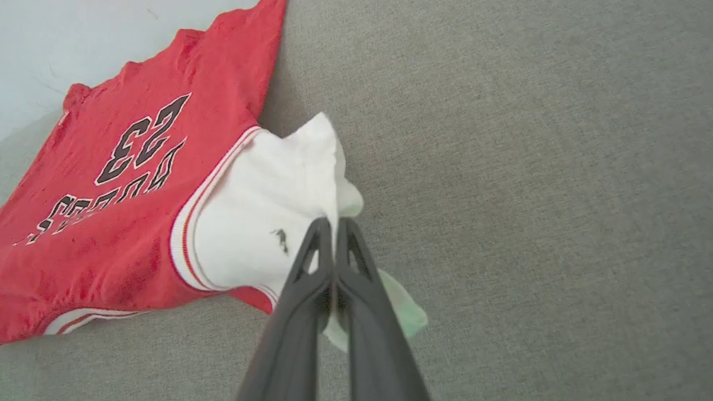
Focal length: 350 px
Estimate how far from the lens the spot at pixel (578,15) is. Tell me briefly.
The spot at pixel (578,15) sits about 24 centimetres away.
Could you estimate how far the spot at pixel (404,54) is from the camera? Tell me briefly.
The camera is 27 centimetres from the spot at pixel (404,54).
please estimate depth for the spot at pixel (172,161)
Tell me briefly.
Close to 25 centimetres.
Compute the norm of the vector from the spot at pixel (404,54) to the spot at pixel (578,15). Tell me briefly.
My estimate is 12 centimetres.
